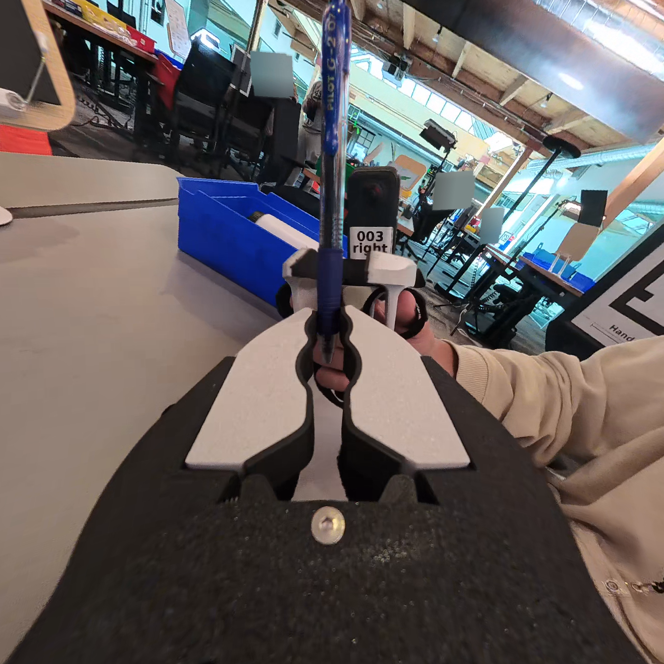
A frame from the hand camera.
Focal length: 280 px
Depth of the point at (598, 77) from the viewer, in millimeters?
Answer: About 2921 millimeters
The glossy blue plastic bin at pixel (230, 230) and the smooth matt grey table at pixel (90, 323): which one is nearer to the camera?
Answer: The smooth matt grey table
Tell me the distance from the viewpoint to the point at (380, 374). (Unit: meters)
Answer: About 0.087 meters
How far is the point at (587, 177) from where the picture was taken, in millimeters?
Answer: About 4763 millimeters
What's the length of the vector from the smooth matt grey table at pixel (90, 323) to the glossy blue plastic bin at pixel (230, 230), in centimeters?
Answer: About 20.0 centimeters
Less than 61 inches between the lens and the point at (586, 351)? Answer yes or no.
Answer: Yes
